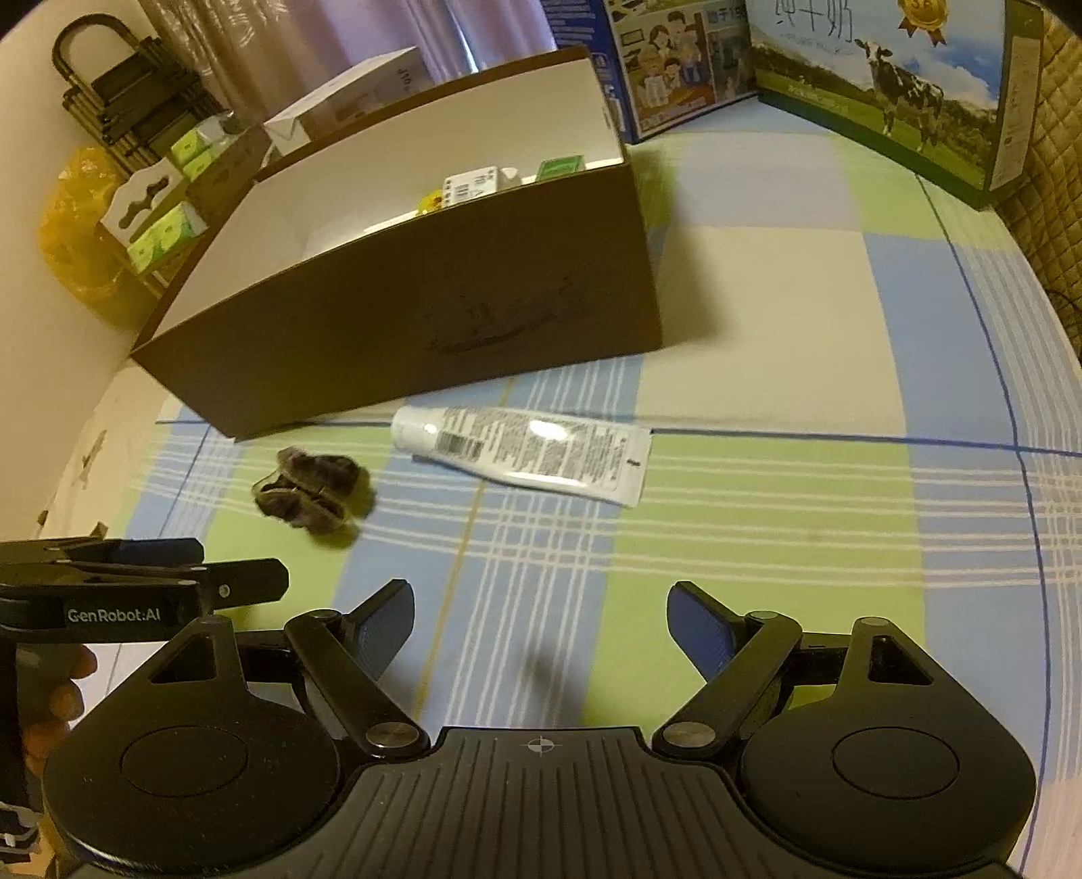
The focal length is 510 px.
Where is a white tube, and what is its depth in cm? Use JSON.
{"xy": [516, 447], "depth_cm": 26.1}
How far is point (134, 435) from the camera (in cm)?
98.4
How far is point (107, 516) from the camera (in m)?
0.858
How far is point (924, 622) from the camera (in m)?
0.164
